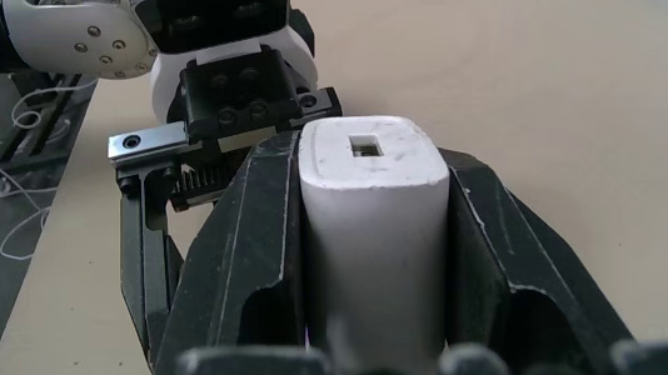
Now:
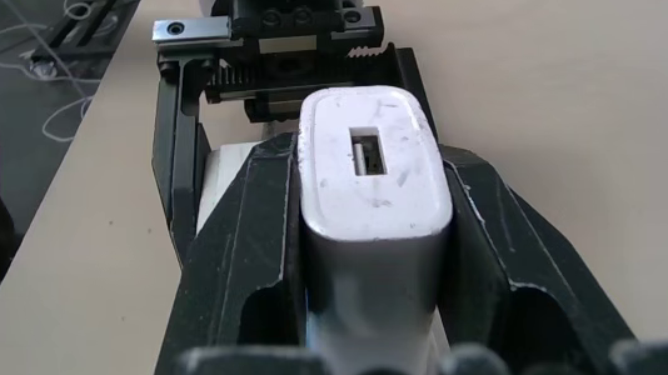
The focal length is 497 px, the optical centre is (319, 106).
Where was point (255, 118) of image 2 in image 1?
hidden
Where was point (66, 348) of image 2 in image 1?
out of view
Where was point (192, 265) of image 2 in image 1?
on the gripper
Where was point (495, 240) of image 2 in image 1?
on the gripper
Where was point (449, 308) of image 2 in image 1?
on the gripper
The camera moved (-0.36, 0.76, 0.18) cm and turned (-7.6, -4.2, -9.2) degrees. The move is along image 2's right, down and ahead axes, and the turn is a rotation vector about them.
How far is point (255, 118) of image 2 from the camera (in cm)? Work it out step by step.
Match in image 1: hidden, so can't triangulate
Depth by eye ≈ 17.6 cm
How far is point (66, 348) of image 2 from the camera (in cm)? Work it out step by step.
Match in image 1: out of view, so can't triangulate
Depth by eye ≈ 15.9 cm
